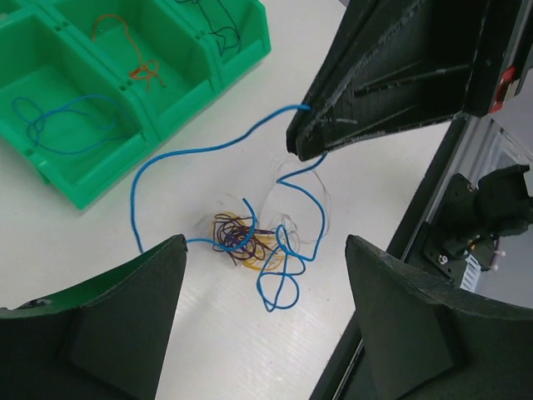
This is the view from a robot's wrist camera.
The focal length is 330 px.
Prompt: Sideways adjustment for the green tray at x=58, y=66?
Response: left 0.249m

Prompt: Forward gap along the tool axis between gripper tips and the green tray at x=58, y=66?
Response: 0.290m

